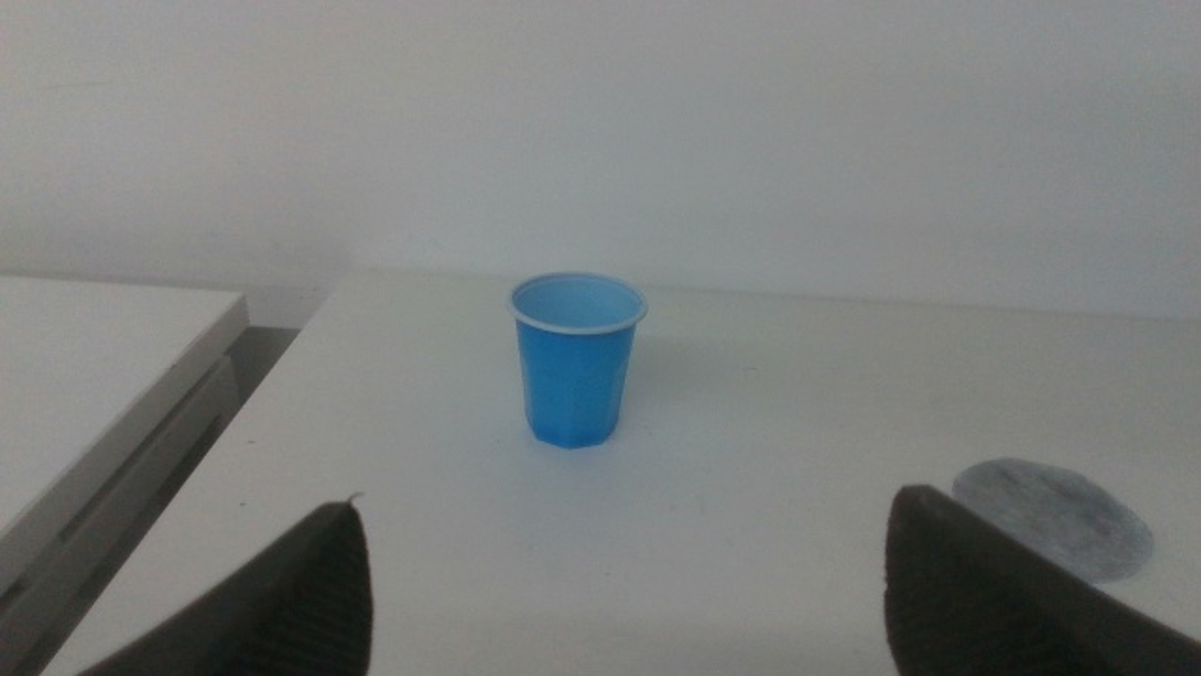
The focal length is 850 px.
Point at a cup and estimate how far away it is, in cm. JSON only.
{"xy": [577, 357], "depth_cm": 42.0}
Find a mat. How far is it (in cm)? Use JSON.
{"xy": [1055, 517], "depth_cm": 42.3}
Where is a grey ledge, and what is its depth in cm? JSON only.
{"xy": [94, 402], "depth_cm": 47.6}
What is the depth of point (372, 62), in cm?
58.8
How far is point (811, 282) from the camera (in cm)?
65.1
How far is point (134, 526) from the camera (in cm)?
47.3
